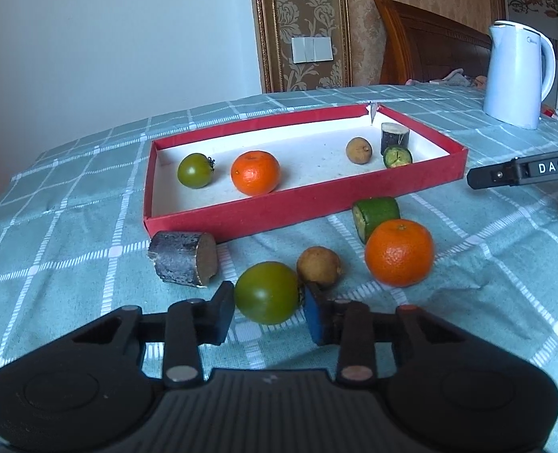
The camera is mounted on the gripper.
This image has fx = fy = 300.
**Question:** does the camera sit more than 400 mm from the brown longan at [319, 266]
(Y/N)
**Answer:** N

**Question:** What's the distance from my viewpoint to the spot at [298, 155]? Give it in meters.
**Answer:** approximately 0.339 m

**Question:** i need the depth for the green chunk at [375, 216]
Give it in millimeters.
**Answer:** approximately 193 mm

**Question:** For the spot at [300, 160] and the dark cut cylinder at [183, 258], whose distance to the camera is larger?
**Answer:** the spot at [300, 160]

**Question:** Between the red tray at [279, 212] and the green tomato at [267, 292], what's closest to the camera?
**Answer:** the green tomato

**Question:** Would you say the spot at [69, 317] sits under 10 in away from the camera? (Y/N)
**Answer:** Y

